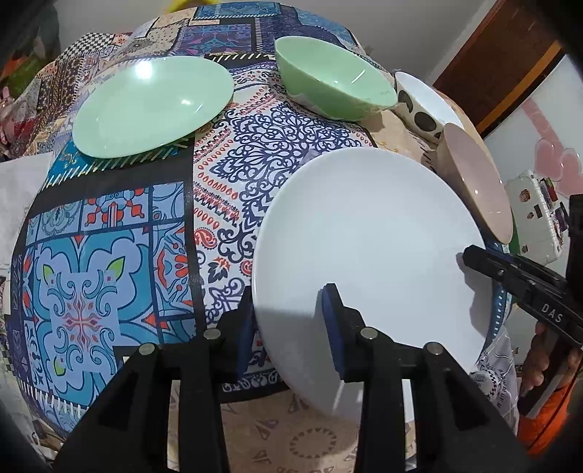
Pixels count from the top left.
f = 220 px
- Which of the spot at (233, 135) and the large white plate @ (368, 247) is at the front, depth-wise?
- the large white plate @ (368, 247)
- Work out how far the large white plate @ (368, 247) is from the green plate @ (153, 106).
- approx. 247 millimeters
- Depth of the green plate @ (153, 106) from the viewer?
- approx. 173 millimeters
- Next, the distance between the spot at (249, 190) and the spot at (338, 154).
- approx. 68 millimeters
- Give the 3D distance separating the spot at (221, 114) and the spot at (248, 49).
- approx. 360 millimeters
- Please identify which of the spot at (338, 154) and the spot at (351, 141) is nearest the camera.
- the spot at (338, 154)
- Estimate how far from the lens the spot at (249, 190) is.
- approx. 154 millimeters
